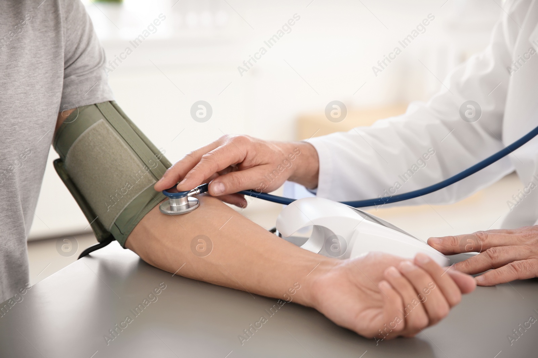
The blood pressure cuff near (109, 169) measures 5 inches across.
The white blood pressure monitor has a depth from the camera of 21 inches.
